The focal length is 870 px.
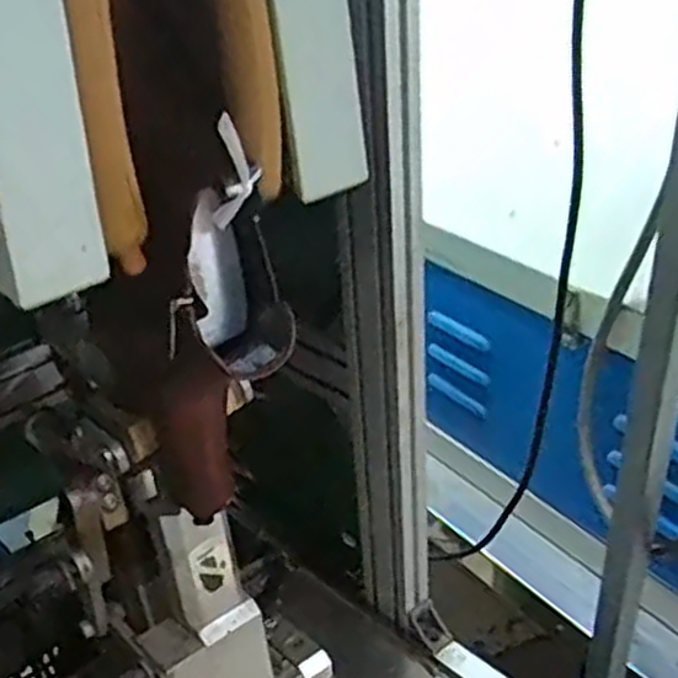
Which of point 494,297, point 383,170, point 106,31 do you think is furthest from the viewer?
point 494,297

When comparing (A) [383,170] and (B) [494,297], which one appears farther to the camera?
(B) [494,297]

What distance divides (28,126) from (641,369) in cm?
55.1

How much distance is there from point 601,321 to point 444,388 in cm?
29.7

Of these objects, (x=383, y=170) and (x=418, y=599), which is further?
(x=418, y=599)

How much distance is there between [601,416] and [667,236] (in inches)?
12.99

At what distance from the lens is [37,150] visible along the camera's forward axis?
1.229ft

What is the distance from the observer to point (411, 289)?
0.661m

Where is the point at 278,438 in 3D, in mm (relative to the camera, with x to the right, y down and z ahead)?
(-66, 112, 940)

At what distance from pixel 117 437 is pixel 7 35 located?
0.879ft

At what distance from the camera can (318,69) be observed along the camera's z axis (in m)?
0.458

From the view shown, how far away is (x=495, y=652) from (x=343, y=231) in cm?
61.0

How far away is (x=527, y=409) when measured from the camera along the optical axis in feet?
3.555

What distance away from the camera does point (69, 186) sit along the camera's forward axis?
15.25 inches

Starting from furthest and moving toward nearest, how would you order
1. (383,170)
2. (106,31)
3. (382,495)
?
1. (382,495)
2. (383,170)
3. (106,31)

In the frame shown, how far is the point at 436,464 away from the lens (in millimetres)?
1221

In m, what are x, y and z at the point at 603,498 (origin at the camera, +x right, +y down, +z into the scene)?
(0.282, 0.174, 0.922)

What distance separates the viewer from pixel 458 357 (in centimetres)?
114.2

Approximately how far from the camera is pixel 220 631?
65.6 cm

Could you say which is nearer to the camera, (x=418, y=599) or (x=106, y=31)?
(x=106, y=31)

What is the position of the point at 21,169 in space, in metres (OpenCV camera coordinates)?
(-0.129, -0.065, 0.372)

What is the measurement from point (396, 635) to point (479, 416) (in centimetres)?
42.4

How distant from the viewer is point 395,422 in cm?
71.5
